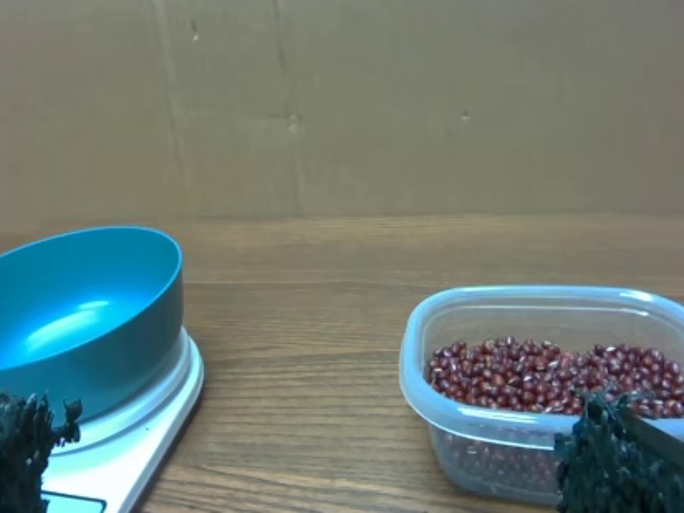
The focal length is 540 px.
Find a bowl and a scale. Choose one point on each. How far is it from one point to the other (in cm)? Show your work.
Bowl: pixel (52, 325), depth ≈ 40.6 cm
Scale: pixel (100, 472), depth ≈ 30.3 cm
Gap in the image plane ≈ 10.2 cm
Depth gap = 40.6 − 30.3 = 10.3 cm
Straight-line distance = √(gap in the image plane² + depth gap²) = √(10.2² + 10.3²) = 14.5 cm
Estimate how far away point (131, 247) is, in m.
0.410
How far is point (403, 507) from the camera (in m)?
0.286
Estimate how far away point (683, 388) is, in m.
0.277
